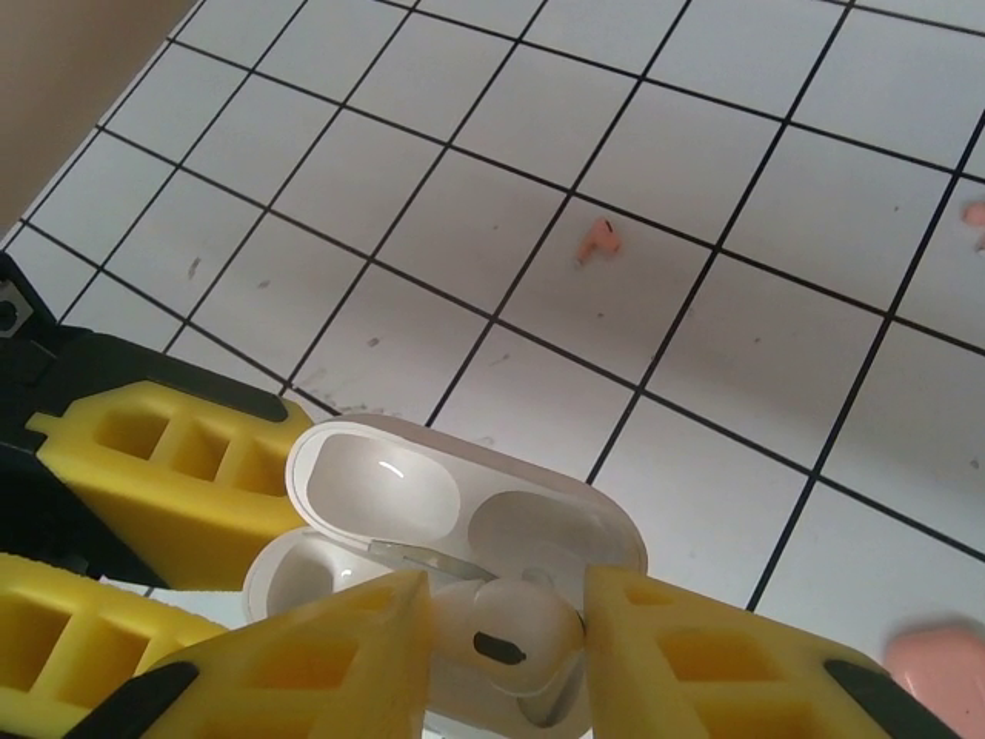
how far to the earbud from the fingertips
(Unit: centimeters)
Roughly 0.6cm
